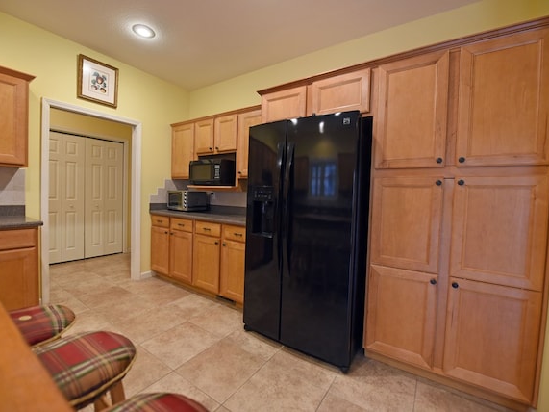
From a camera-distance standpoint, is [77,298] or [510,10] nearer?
[510,10]

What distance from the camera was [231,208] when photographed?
3.42 metres

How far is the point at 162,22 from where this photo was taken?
233 centimetres

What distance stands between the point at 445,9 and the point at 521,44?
0.96 metres

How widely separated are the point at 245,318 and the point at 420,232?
1.53m

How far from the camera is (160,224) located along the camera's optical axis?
11.2ft

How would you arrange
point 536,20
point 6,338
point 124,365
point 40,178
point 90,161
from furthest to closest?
point 90,161 > point 40,178 > point 536,20 > point 124,365 > point 6,338

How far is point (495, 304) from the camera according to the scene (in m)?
1.52

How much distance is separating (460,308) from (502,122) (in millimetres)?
1090

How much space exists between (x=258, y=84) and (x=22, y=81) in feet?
7.34

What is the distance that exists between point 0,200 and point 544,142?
4.03 metres

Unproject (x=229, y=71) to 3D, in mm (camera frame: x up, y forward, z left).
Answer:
(1680, 3270, 571)

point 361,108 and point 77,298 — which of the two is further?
point 77,298

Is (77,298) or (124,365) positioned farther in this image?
(77,298)

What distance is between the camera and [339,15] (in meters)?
2.22

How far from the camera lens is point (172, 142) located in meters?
3.69

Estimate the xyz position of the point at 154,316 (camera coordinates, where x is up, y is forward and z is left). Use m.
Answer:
(-1.05, 2.47, 1.15)

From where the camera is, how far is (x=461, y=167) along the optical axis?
5.19 ft

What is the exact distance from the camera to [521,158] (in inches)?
56.6

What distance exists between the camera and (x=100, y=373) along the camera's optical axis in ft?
2.76

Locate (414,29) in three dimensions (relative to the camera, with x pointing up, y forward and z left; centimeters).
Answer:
(150, 227, -119)

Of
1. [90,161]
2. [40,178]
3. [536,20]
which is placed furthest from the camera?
[90,161]

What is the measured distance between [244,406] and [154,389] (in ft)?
1.85
